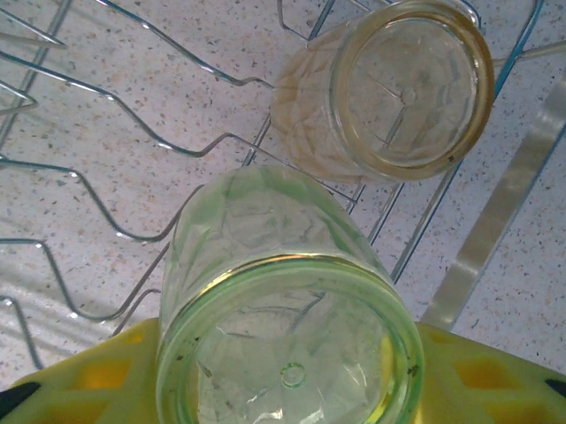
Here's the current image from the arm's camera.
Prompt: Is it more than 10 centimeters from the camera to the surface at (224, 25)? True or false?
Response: True

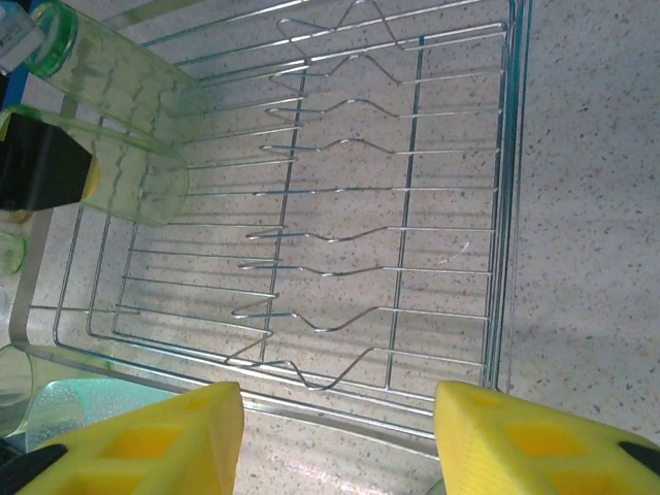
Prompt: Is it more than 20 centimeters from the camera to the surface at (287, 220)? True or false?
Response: True

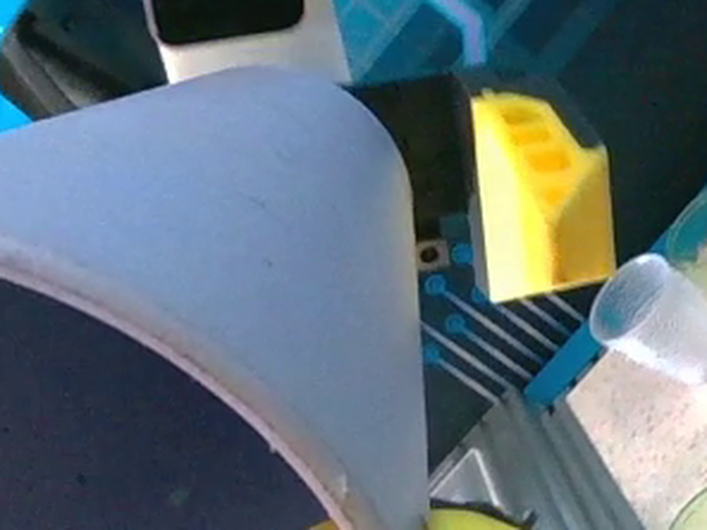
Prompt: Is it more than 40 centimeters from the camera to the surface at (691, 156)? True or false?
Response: True

